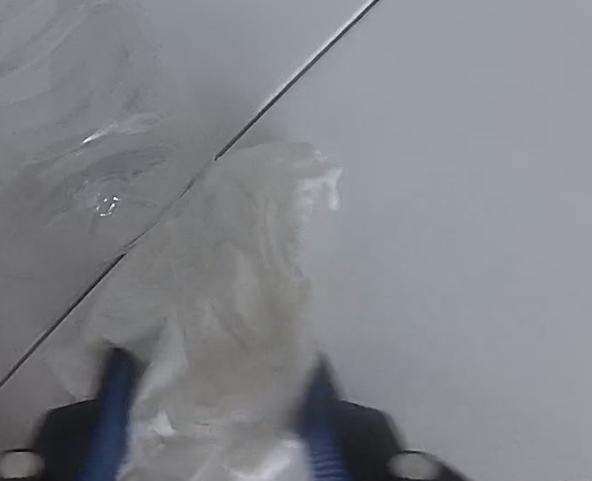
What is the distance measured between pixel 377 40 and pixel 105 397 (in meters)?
0.121

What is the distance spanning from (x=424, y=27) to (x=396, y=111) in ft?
0.103

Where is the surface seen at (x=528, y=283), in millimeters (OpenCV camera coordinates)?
(60, 11, 131)

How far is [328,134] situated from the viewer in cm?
14.4

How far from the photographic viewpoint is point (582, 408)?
0.122 m

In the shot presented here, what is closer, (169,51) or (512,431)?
(512,431)

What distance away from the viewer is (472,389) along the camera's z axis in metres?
0.125

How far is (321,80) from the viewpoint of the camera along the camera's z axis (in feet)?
0.487

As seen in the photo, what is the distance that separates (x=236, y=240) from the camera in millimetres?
128

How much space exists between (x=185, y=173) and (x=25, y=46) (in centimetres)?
5.8

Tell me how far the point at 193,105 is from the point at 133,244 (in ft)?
0.142

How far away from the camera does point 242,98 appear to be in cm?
14.8

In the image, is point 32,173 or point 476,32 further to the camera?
point 476,32

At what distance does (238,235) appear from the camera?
0.129m

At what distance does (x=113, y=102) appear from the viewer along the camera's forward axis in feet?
0.300

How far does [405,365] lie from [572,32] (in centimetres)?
11.7

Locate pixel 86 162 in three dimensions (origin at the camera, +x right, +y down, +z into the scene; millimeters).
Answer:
(-37, -14, 92)

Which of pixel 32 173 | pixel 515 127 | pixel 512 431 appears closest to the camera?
pixel 32 173

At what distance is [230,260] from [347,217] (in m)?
0.033

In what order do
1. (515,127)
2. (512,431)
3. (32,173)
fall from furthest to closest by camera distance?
(515,127), (512,431), (32,173)

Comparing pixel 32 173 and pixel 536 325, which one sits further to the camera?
pixel 536 325

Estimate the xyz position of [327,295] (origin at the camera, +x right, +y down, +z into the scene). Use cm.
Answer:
(0.8, 1.3, 13.3)

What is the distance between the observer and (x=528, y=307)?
12.9 cm
